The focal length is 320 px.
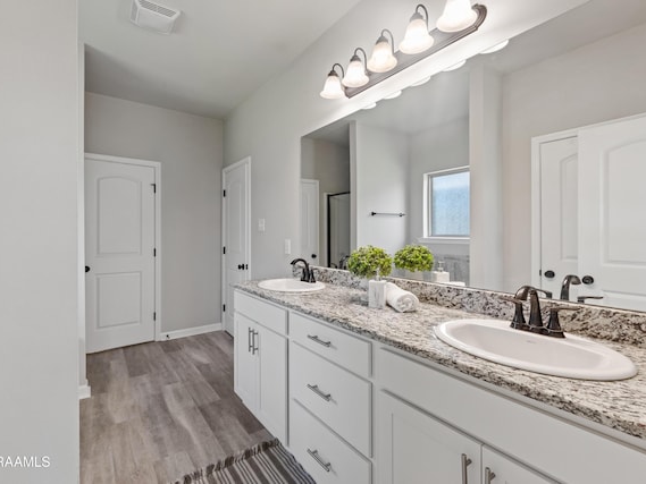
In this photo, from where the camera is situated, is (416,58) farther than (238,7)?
No

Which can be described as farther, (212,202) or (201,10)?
(212,202)

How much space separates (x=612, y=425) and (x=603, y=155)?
2.97 ft

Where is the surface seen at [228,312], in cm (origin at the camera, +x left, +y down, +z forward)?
(116, 87, 386)

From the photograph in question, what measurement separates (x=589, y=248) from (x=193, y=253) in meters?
3.71

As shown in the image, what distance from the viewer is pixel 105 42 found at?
2381 millimetres

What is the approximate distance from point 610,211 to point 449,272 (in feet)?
2.12

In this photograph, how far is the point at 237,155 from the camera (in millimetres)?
3670

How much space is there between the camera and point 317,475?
56.4 inches

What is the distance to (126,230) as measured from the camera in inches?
132

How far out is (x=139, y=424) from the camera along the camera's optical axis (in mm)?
1996

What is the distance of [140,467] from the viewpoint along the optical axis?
1621 mm

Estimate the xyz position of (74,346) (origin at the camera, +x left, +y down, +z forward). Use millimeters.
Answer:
(801, 336, 991)

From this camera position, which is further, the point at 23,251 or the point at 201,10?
the point at 201,10

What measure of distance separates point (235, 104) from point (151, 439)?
3.25m

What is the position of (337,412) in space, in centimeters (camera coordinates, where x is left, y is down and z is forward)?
(-6, 71, 132)

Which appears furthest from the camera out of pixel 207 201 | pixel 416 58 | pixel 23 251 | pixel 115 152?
pixel 207 201

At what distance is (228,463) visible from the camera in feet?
5.48

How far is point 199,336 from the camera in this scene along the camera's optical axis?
3.78 meters

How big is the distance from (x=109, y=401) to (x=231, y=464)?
4.07 ft

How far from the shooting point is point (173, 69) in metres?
2.79

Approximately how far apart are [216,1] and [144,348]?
10.7 ft

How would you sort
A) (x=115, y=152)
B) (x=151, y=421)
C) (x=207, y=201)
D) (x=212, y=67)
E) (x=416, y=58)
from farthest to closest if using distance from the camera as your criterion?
(x=207, y=201), (x=115, y=152), (x=212, y=67), (x=151, y=421), (x=416, y=58)
